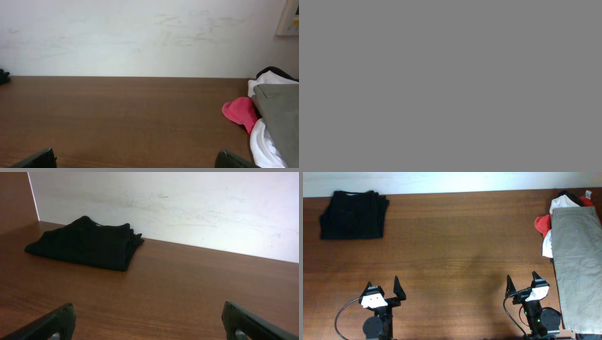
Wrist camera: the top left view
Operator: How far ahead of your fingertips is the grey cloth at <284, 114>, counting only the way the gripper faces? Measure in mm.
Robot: 216 mm
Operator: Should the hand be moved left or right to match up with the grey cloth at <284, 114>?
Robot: Right
